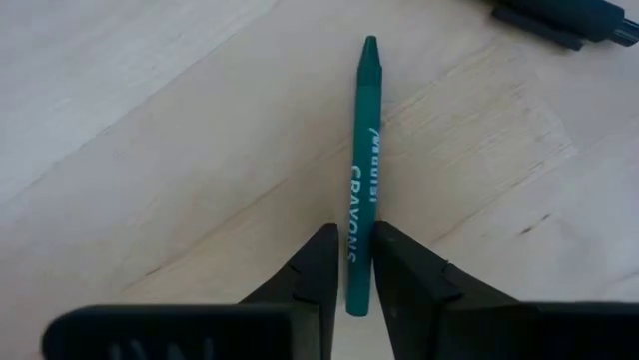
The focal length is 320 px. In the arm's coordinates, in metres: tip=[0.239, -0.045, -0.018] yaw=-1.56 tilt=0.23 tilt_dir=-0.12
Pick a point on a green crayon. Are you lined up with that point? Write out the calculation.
Green crayon: at (359, 170)
Where the gripper would land: (352, 239)
Error right in the image ≈ 0.000 m
Error up in the image ≈ 0.024 m
Image right, in the arm's axes = (cos(yaw), sin(yaw)) = (cos(-1.56), sin(-1.56)) = (0.011, -1.000)
Image up, in the arm's axes = (-sin(yaw), cos(yaw)) = (1.000, 0.011)
Move = error right × image right + error up × image up = 0.000 × (0.011, -1.000) + 0.024 × (1.000, 0.011) = (0.024, 0.000) m
Goal = tip + move = (0.239, -0.045) + (0.024, 0.000) = (0.263, -0.045) m
Length of the move = √(0.024² + 0.000²) = 0.024 m
Lined up (within 0.02 m)? 0.024 ≥ 0.02, so no
